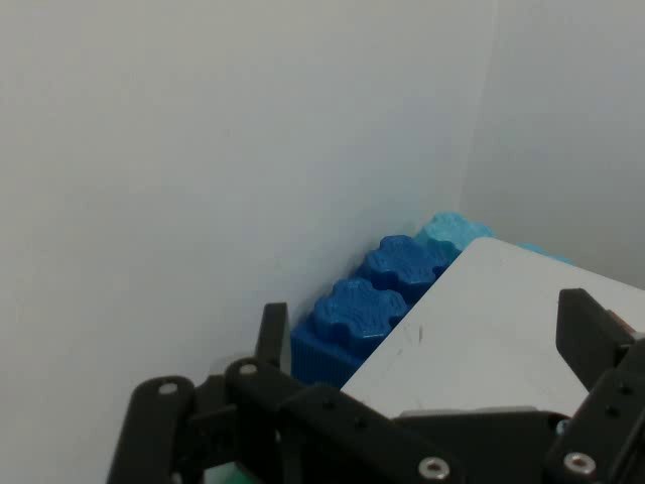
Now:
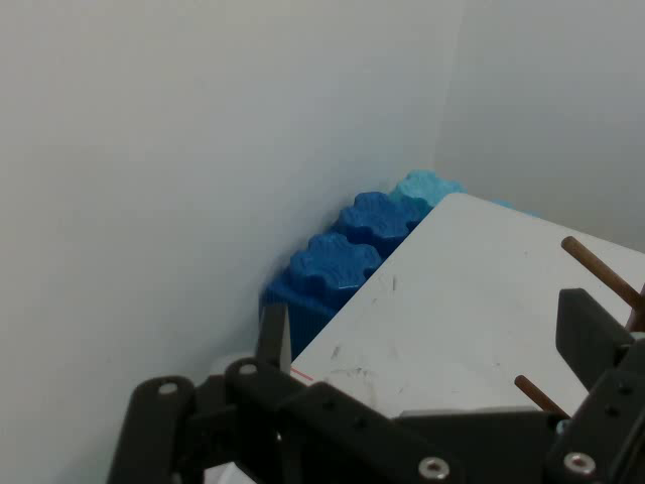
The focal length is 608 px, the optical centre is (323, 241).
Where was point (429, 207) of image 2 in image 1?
[457, 251]
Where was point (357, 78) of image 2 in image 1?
[382, 123]
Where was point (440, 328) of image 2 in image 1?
[470, 382]
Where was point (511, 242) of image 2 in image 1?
[542, 289]
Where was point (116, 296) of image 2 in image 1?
[137, 349]
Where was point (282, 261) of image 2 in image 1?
[306, 307]
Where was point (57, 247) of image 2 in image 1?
[79, 302]
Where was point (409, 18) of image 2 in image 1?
[434, 63]
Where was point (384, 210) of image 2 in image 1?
[410, 254]
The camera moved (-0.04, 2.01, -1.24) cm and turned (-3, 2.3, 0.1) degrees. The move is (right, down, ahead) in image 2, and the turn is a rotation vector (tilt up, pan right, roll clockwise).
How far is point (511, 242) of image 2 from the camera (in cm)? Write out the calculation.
Same point in image 1: (542, 289)
Lens distortion: small
With the camera's turn undone = (542, 289) rotated by (3, -2.3, -0.1) degrees = (514, 256)
Disparity in y = 256 - 242 = 14 px
Pixels from centre = 256 - 241 = 15 px
Depth = (focal length × move down - pixels from centre × move ahead) / disparity = (608 × 2.01 - 15 × (-1.24)) / 14 = (1222.08 - (-18.6)) / 14 = 1240.68 / 14 = 88.6 cm
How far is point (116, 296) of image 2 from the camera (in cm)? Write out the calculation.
Same point in image 1: (137, 349)
Lens distortion: small
With the camera's turn undone = (137, 349) rotated by (3, -2.3, -0.1) degrees = (112, 318)
Disparity in y = 318 - 296 = 22 px
Pixels from centre = 318 - 241 = 77 px
Depth = (focal length × move down - pixels from centre × move ahead) / disparity = (608 × 2.01 - 77 × (-1.24)) / 22 = (1222.08 - (-95.48)) / 22 = 1317.56 / 22 = 59.9 cm
